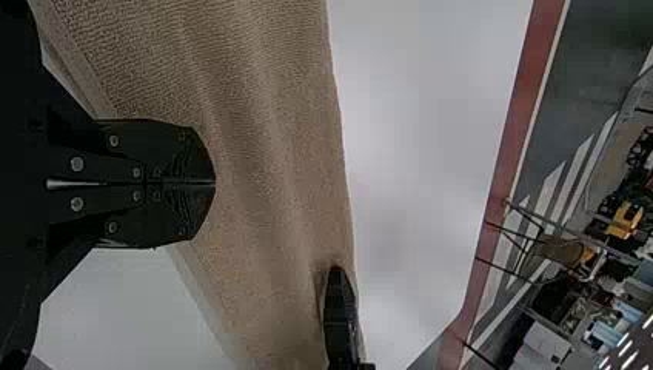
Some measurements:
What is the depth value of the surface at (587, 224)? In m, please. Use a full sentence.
The surface at (587, 224) lies at roughly 7.02 meters from the camera.
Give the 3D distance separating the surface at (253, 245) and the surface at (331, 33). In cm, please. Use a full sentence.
Measured in 3D, the distance from the surface at (253, 245) to the surface at (331, 33) is 18 centimeters.
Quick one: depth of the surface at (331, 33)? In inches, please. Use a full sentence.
Along the camera's viewing axis, the surface at (331, 33) is 10 inches out.
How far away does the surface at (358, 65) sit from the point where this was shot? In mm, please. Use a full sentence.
Along the camera's viewing axis, the surface at (358, 65) is 278 millimeters out.
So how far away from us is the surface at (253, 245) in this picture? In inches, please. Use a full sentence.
The distance from the camera to the surface at (253, 245) is 11 inches.
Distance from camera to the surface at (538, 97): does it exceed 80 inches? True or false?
true
